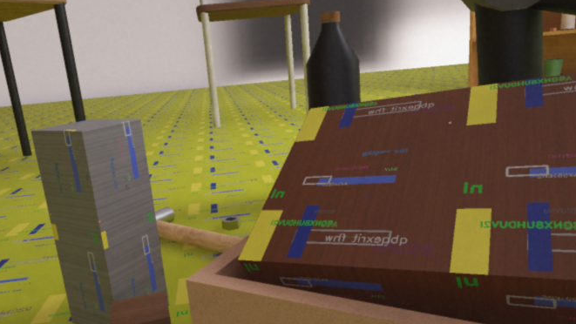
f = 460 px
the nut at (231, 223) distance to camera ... 27.2 inches
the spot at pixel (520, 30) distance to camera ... 24.9 inches
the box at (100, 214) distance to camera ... 15.7 inches
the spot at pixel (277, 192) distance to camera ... 12.7 inches
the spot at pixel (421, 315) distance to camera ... 9.0 inches
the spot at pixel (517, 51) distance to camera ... 25.2 inches
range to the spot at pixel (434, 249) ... 9.4 inches
